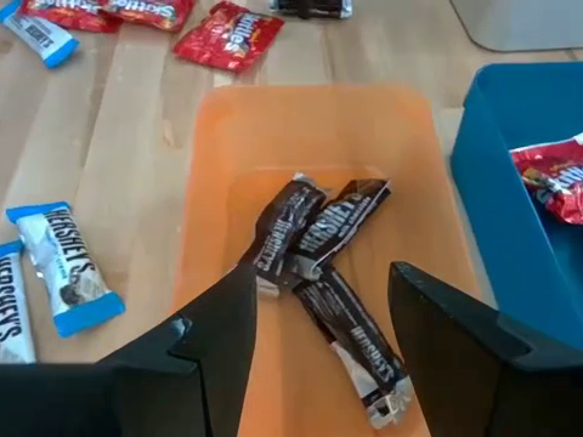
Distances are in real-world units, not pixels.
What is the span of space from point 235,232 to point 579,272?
8.33 inches

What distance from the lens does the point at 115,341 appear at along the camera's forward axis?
215 mm

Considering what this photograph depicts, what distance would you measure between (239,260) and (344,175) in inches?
3.72

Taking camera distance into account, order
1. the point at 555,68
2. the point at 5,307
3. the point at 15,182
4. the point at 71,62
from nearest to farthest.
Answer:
the point at 5,307 < the point at 555,68 < the point at 15,182 < the point at 71,62

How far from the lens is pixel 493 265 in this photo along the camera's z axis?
0.735 ft

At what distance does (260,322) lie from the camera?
22.0cm

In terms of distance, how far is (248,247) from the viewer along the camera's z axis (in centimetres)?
24.3

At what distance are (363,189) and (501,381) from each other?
19.1 cm

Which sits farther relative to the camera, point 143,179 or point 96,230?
point 143,179

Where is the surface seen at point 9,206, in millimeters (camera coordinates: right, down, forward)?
(-184, -7, 257)

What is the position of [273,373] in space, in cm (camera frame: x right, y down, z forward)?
(-0.9, 8.1, 20.7)

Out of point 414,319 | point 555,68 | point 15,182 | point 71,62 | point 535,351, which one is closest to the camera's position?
point 535,351

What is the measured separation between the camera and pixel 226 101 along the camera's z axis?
22.6 cm

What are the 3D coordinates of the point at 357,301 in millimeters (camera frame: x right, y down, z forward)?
(36, 45, 214)

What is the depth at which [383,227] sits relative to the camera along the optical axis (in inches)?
9.86

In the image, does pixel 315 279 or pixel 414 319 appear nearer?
pixel 414 319

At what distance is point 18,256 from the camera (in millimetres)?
237

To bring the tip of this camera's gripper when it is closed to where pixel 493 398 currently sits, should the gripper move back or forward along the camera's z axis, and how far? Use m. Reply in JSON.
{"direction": "back", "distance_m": 0.047}

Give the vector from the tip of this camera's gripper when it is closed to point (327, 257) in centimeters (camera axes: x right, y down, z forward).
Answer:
(0.8, 0.4, 11.4)

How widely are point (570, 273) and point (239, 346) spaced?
237 millimetres

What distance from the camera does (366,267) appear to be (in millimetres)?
237

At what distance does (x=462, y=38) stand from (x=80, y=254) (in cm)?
35.2

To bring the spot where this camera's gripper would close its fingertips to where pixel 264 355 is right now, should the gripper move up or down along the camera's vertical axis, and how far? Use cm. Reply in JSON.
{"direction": "down", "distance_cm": 5.5}

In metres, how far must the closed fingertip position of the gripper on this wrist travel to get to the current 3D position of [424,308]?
0.030

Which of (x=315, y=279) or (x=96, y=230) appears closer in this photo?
(x=315, y=279)

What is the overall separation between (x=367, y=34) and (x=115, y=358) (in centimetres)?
36.1

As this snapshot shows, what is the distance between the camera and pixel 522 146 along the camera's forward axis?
11.10 inches
